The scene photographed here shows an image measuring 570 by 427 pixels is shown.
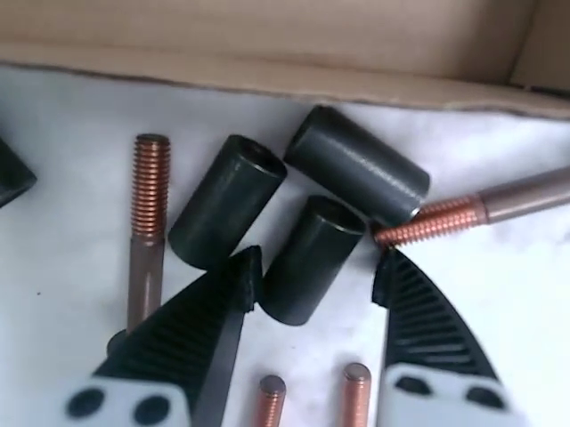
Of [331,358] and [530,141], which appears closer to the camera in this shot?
[530,141]

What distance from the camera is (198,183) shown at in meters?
0.12

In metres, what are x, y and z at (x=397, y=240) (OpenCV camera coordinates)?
(0.031, 0.008, 0.117)

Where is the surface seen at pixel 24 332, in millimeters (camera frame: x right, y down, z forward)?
(-92, 41, 137)

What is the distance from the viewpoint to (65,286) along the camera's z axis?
0.13m

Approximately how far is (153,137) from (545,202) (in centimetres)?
10.8

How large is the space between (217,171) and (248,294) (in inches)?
1.44

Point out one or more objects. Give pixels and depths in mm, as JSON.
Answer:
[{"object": "box wall", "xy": [267, 44], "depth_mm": 104}]

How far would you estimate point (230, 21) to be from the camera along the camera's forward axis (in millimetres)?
103

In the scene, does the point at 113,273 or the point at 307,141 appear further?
the point at 113,273

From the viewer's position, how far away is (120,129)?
11.1 cm

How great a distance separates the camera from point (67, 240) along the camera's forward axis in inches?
4.86

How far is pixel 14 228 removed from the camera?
0.12 meters

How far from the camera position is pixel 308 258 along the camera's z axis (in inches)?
4.43

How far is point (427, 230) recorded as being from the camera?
0.12 metres

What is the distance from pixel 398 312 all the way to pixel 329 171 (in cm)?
3.9
